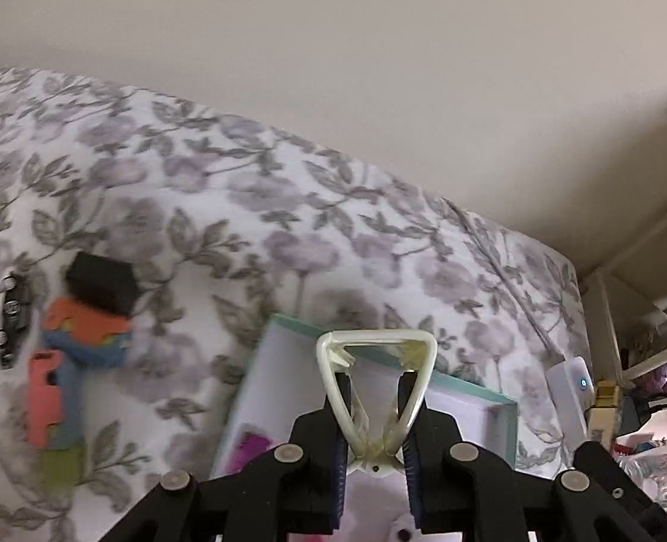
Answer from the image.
**Question:** What is the distance between the camera and pixel (428, 300)?
**Answer:** ~14.1 in

**Question:** How far is the floral bedspread near (193, 213) from where the picture was taken?
**Answer:** ~12.7 in

**Question:** The black box near (103, 282) is how far from the floral bedspread near (193, 213)?
**Answer:** ~4.7 in

**Question:** Tell me how far into the scene pixel (590, 162) sits, measured from the camera.
**Answer:** ~15.3 in

**Question:** Is the camera more than 6 in away from pixel (346, 266)?
**Answer:** yes

**Question:** From the camera's point of view, is the black box near (103, 282) or the teal-rimmed white tray near (482, 396) farther away?
**Answer:** the teal-rimmed white tray

